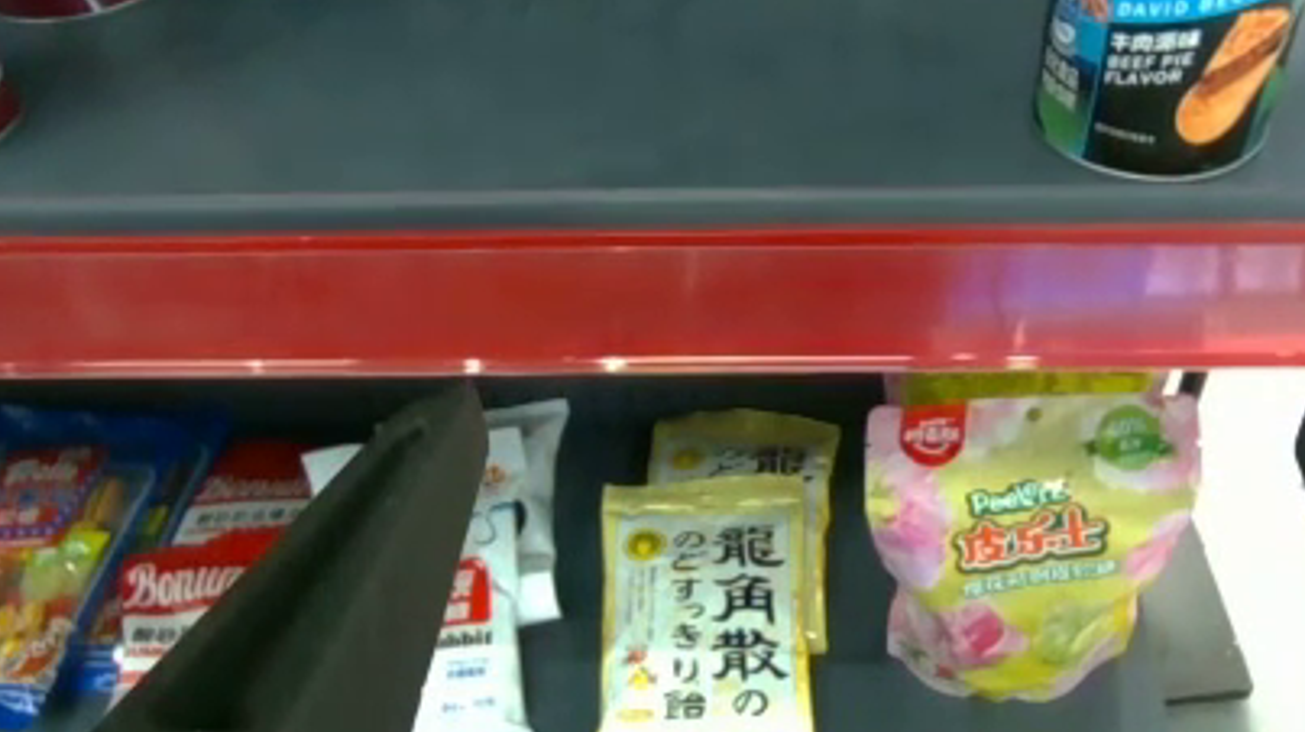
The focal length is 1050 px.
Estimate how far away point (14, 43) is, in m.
0.362
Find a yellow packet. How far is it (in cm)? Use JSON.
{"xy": [704, 568], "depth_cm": 72.6}
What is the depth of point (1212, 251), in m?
0.296
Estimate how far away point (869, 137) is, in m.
0.311
